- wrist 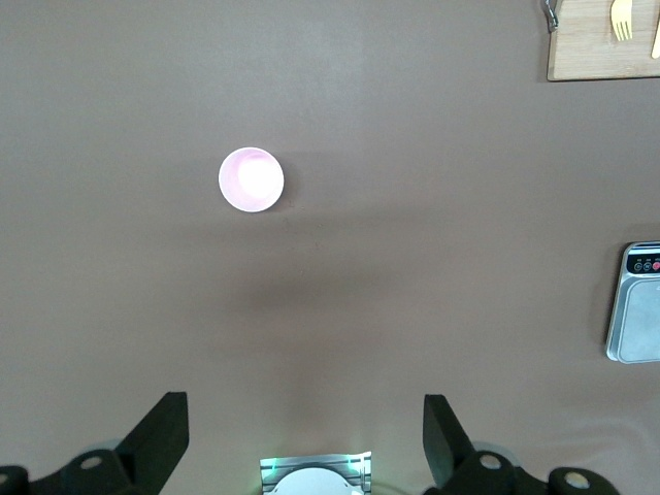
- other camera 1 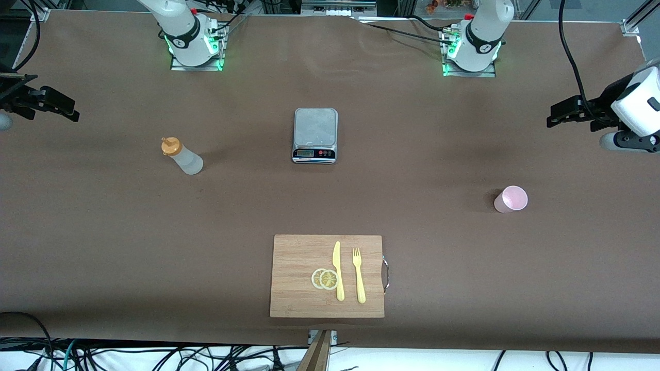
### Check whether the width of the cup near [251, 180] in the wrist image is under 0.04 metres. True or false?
false

